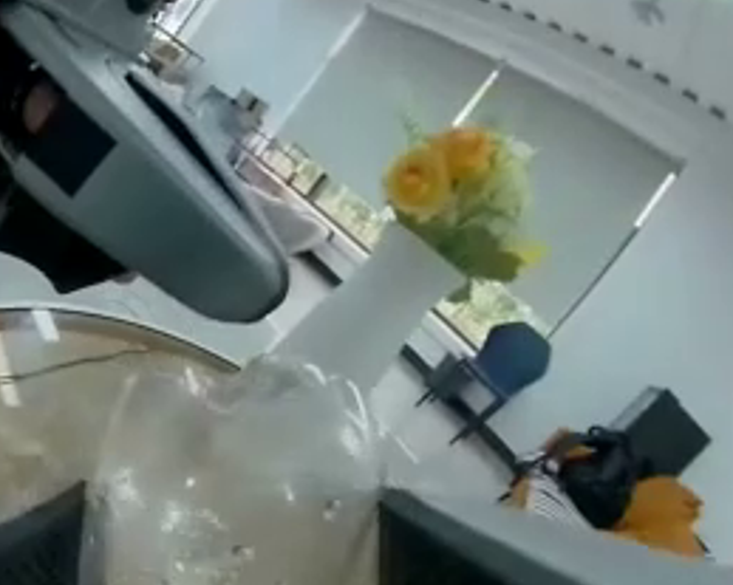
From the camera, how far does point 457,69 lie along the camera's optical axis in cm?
383.1

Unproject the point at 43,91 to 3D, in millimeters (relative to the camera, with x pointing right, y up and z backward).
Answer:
(-79, 52, -81)

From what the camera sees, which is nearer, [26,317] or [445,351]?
[26,317]

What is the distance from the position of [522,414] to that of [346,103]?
3.281 metres

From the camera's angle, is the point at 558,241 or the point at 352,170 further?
the point at 352,170

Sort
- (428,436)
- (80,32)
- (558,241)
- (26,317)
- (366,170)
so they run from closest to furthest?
(80,32) < (26,317) < (428,436) < (558,241) < (366,170)

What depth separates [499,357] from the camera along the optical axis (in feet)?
9.446

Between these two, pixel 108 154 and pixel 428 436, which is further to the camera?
pixel 428 436

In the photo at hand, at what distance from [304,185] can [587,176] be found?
2610 millimetres

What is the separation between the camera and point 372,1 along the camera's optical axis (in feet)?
13.336

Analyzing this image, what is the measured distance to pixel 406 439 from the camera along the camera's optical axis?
89.62 inches

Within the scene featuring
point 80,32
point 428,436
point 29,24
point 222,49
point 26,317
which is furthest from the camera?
point 222,49

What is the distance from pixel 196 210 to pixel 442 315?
375.9cm

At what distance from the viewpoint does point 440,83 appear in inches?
152.63

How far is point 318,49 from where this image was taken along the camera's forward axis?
4.251 m

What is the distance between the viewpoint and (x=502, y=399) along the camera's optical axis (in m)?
2.698

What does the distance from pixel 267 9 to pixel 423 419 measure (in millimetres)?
4852

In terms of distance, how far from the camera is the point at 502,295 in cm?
362.5

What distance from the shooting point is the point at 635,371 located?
298.8cm

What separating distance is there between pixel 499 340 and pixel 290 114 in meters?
3.166

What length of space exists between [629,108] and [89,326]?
4.089 meters

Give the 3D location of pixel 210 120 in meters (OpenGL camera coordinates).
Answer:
(-1.601, 1.877, -4.146)

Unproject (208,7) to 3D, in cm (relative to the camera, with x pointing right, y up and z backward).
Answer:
(-199.3, 400.9, -492.3)
